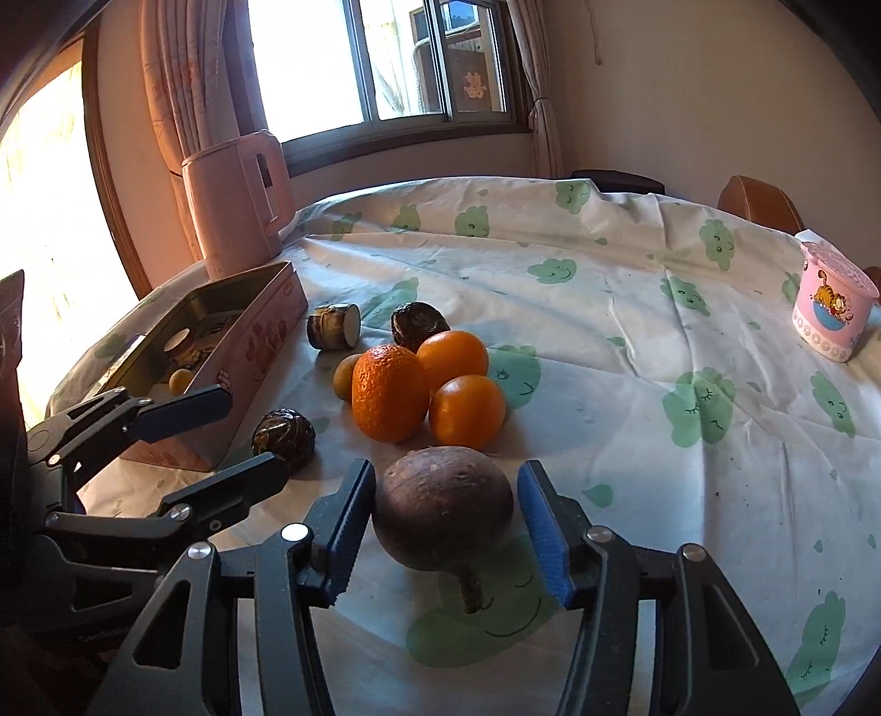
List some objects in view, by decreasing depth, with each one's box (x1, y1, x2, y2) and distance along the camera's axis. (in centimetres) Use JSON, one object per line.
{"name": "black stool", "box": [570, 170, 665, 195], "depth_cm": 148.6}
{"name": "pink electric kettle", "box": [182, 130, 296, 280], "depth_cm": 39.4}
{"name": "small cylindrical snack", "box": [164, 328, 201, 369], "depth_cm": 23.6}
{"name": "pink rectangular tin box", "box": [100, 261, 307, 471], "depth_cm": 21.7}
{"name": "small cylindrical snack", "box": [307, 303, 361, 350], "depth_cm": 21.7}
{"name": "dark wrapped ball", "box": [391, 302, 450, 352], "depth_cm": 20.6}
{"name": "orange fruit", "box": [416, 330, 489, 395], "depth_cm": 17.0}
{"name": "orange fruit", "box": [351, 345, 430, 443], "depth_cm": 14.3}
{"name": "orange fruit", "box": [429, 375, 506, 450], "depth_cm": 14.2}

